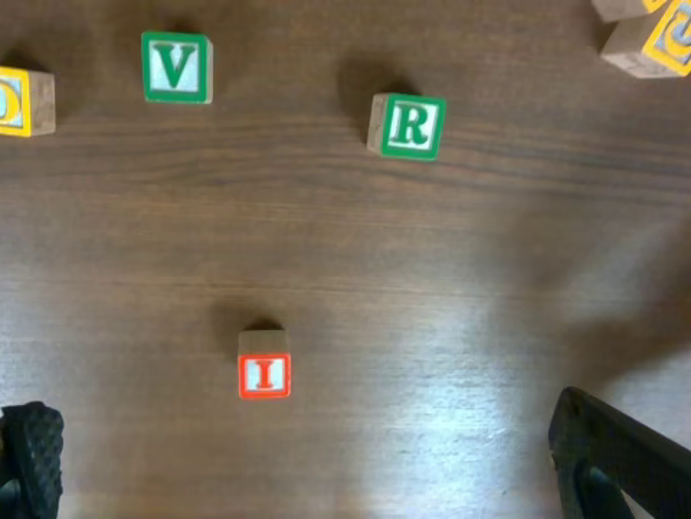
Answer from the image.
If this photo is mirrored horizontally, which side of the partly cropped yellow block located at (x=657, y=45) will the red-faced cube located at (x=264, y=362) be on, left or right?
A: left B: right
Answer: B
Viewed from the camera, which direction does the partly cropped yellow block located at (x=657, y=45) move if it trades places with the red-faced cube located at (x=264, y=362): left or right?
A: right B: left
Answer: B
